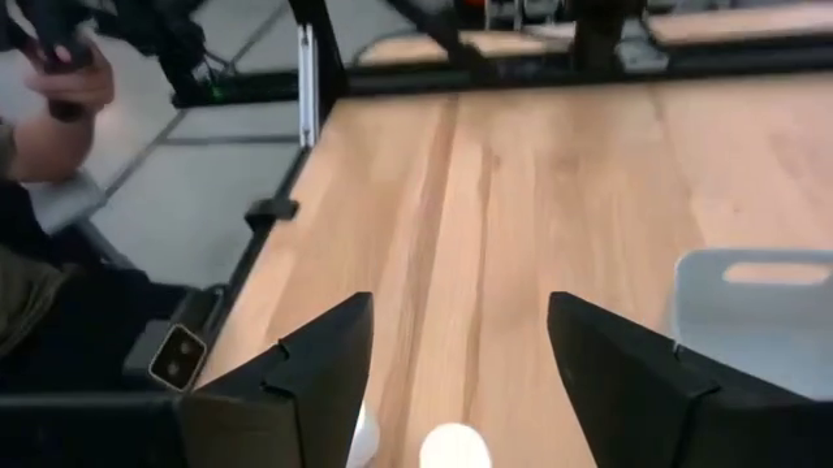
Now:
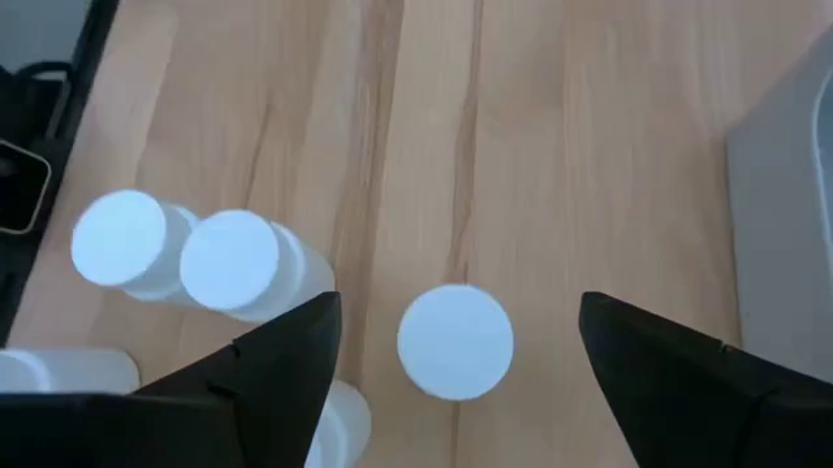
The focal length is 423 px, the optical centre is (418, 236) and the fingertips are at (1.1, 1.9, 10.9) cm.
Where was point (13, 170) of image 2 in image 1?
[189, 349]
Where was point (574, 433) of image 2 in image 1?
out of view
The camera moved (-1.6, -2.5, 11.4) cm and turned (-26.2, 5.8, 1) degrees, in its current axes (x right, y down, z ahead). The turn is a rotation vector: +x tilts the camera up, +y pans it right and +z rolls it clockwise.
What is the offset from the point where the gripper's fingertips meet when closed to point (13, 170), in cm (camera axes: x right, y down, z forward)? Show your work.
Match in image 1: (189, 349)
Lens distortion: small
Without the rotation = (189, 349) rotated by (26.2, -5.8, -1) degrees = (135, 157)
Shift in x = 135 − 13 = 122 px
Pixels from centre = 135 − 418 = -283 px
Depth = (focal length × move right − pixels from centre × move ahead) / shift = (423 × (-1.6) − (-283) × 11.4) / 122 = (-676.8 − (-3226.2)) / 122 = 2549.4 / 122 = 20.9 cm
Right of the camera ≈ -20.3 cm
Down from the camera ≈ -3.3 cm
Offset = (right, down, depth) − fingertips = (-20.3, -3.3, 20.9) − (1.1, 1.9, 10.9) = (-21.4, -5.2, 10.0) cm
Between the fingers? no
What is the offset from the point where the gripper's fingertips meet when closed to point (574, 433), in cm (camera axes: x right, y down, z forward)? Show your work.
Match in image 1: out of view, so can't triangulate
Depth ≈ 18.4 cm
Right of the camera ≈ 6.9 cm
Down from the camera ≈ 8.7 cm
Offset = (right, down, depth) − fingertips = (6.9, 8.7, 18.4) − (1.1, 1.9, 10.9) = (5.8, 6.8, 7.5) cm
Between the fingers? no
